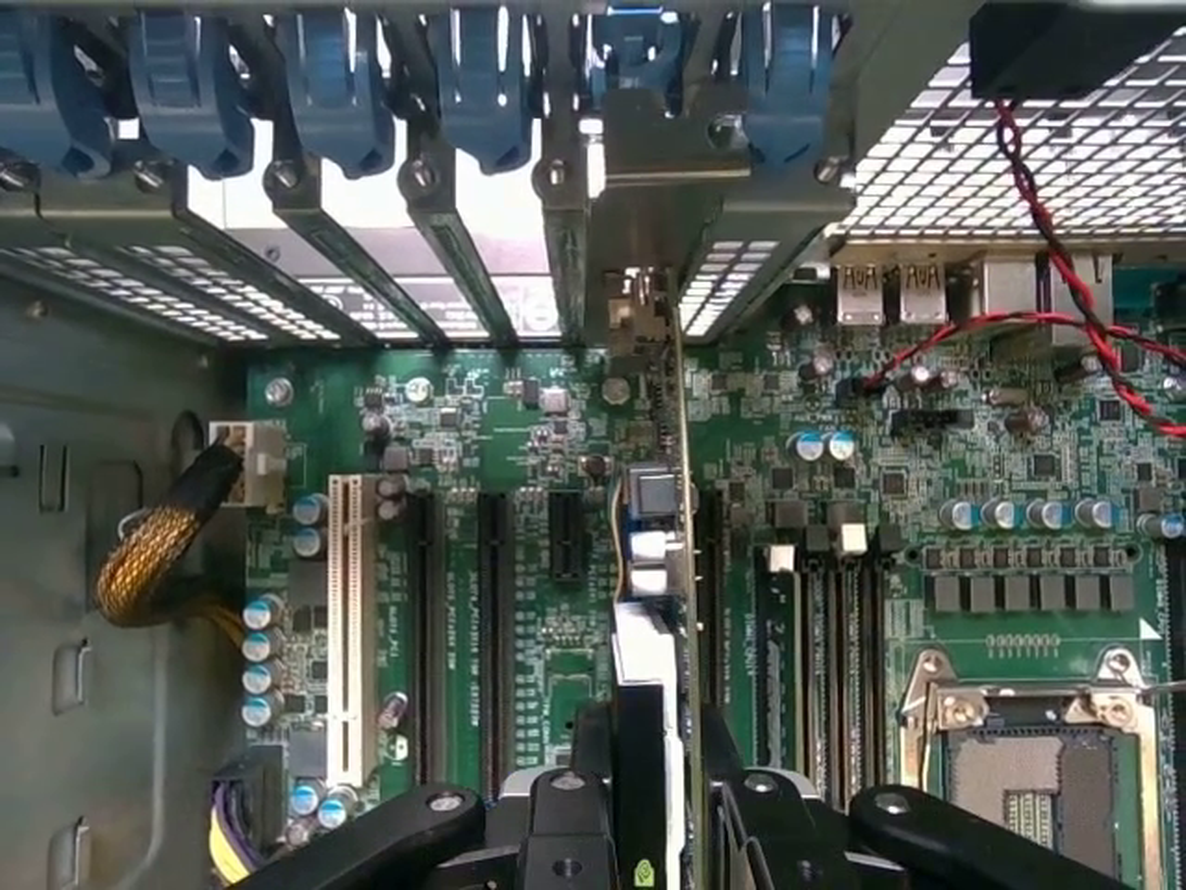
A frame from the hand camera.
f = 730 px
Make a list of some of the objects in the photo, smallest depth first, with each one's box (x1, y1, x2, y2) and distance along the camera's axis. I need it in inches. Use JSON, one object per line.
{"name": "white PCI slot", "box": [326, 475, 378, 786], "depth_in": 8.0}
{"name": "cylindrical capacitor", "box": [289, 779, 324, 818], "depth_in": 8.1}
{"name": "cylindrical capacitor", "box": [241, 692, 284, 729], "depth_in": 8.1}
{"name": "cylindrical capacitor", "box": [241, 629, 284, 664], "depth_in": 8.1}
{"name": "cylindrical capacitor", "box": [241, 660, 284, 695], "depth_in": 8.1}
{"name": "cylindrical capacitor", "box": [317, 786, 360, 829], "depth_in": 8.1}
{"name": "cylindrical capacitor", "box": [243, 593, 284, 630], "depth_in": 8.2}
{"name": "cylindrical capacitor", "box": [291, 527, 326, 560], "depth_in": 8.2}
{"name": "cylindrical capacitor", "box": [940, 499, 975, 532], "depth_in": 8.2}
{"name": "cylindrical capacitor", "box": [1075, 499, 1114, 530], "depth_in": 8.3}
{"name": "cylindrical capacitor", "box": [1027, 501, 1064, 532], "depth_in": 8.3}
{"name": "cylindrical capacitor", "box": [291, 493, 330, 527], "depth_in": 8.3}
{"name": "cylindrical capacitor", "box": [980, 499, 1017, 530], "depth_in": 8.3}
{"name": "cylindrical capacitor", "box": [788, 432, 825, 462], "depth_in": 8.3}
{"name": "cylindrical capacitor", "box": [1003, 406, 1049, 436], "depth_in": 8.3}
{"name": "green computer motherboard", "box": [248, 326, 1186, 886], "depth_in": 8.4}
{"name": "cylindrical capacitor", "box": [1136, 514, 1186, 540], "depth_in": 8.4}
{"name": "black memory slot", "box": [478, 493, 515, 799], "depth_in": 8.4}
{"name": "black memory slot", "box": [408, 495, 448, 784], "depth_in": 8.5}
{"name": "cylindrical capacitor", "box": [984, 388, 1028, 406], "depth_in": 8.6}

